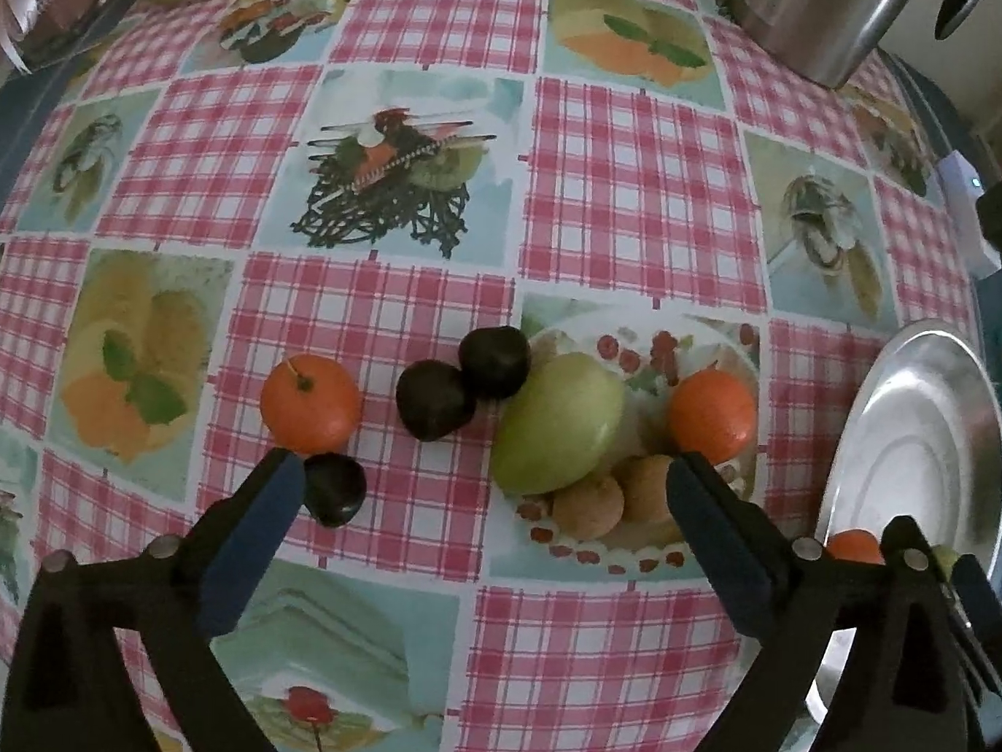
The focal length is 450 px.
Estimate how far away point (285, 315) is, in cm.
17.8
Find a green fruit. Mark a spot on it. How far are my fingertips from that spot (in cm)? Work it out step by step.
Where the fingertips would meet: pixel (480, 438), depth: about 13.1 cm
Green fruit: pixel (556, 428), depth: about 13.6 cm
Forward = object depth - fingertip depth = 13.6 - 13.1 = 0.5 cm
Right of the fingertips: about 2.4 cm
Down from the fingertips: about -0.1 cm
Distance = sqrt(forward^2 + right^2 + down^2) = sqrt(0.5^2 + 2.4^2 + (-0.1)^2) = 2.5 cm
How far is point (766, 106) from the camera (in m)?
0.222
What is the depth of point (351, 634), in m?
0.140
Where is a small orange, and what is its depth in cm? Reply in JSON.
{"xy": [309, 402], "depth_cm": 14.1}
